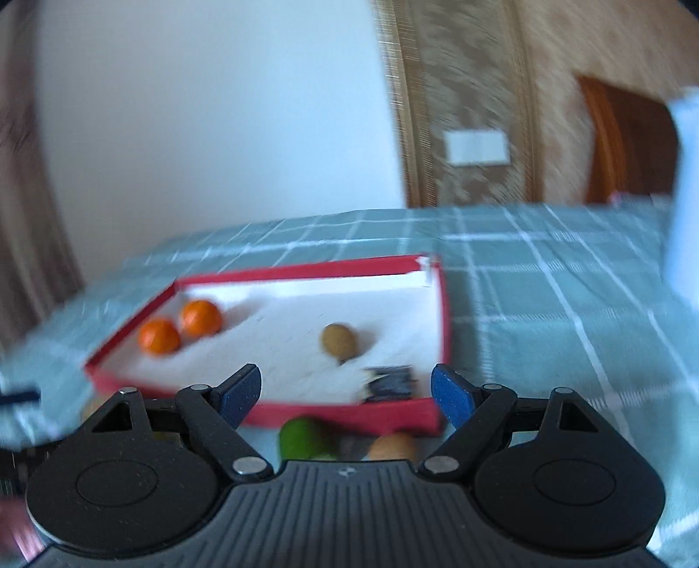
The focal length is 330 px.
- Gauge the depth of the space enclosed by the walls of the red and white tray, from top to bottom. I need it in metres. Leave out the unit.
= 0.03
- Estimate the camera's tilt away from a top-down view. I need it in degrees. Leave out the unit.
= 64
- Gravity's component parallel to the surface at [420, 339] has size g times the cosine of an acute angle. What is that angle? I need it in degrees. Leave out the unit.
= 87
